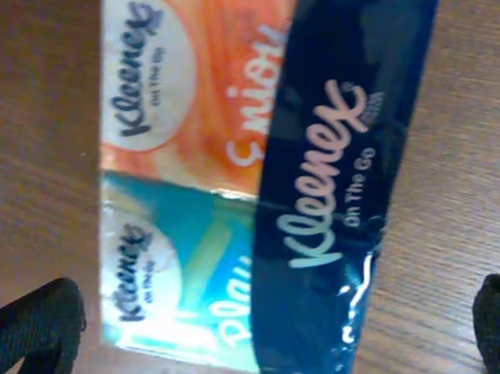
tool tip to the tissue pack at pixel (263, 162) - 1.4 inches
